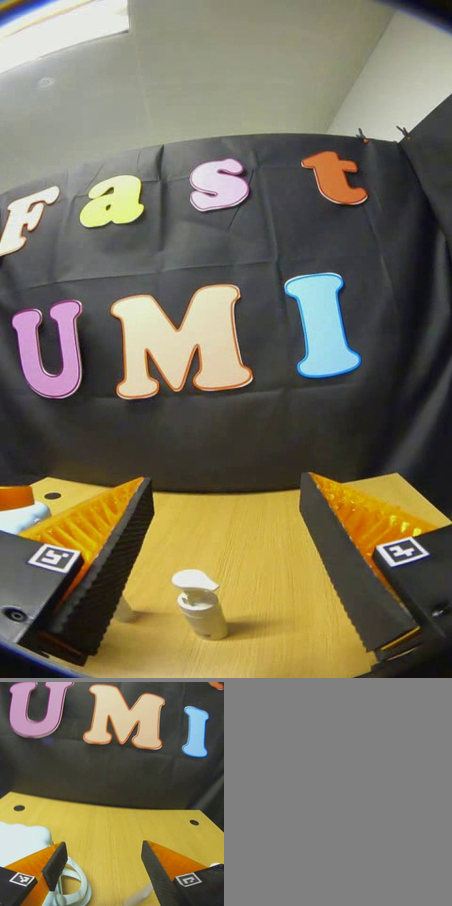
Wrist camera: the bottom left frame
Which of pixel column 108, row 892 and pixel column 146, row 838 is at the greater distance from the camera? pixel column 146, row 838
i need the depth for pixel column 220, row 826
(in m) A rough figure will do. Just the number. 0.84
Depth of the wooden table at column 110, row 833 from the viewer? (in m) A rough figure will do. Just the number. 0.54
Measure the straight-line distance from the wooden table at column 110, row 833 to pixel column 8, row 766. (in m) A rough figure will do. Just the number. 0.59
What distance separates pixel column 8, row 766 from the camera? (in m) A rough figure will do. Just the number. 0.58
the depth at pixel column 188, row 833? (in m) A rough figure will do. Just the number. 0.58
Estimate the real-world distance between pixel column 173, row 831 and pixel column 146, row 838. (in m) A rough figure will do. Just the number. 0.15
